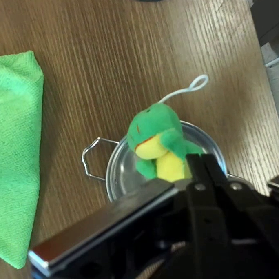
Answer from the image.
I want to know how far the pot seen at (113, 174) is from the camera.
26 cm

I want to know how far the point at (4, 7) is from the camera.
29 cm

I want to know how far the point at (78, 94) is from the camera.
28 cm

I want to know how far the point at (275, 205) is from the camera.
12 cm

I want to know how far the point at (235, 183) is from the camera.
13 cm

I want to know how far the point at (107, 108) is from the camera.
28 cm

